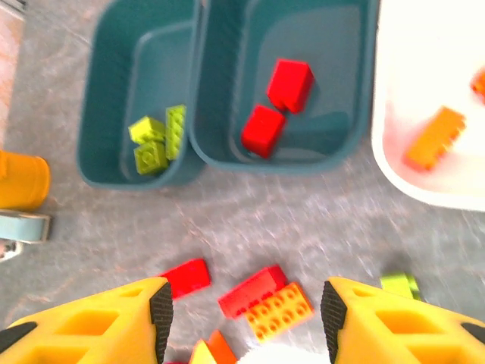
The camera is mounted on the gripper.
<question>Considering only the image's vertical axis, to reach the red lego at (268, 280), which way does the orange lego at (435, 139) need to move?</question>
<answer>down</answer>
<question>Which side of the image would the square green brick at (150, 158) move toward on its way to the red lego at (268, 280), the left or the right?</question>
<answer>right</answer>
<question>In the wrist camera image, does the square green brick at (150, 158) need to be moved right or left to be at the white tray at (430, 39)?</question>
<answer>right</answer>
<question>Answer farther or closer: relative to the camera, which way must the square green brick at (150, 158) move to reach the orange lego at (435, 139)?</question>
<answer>closer</answer>
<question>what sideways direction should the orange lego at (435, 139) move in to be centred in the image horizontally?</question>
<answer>left</answer>
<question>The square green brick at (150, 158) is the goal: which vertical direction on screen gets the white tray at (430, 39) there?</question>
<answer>down</answer>
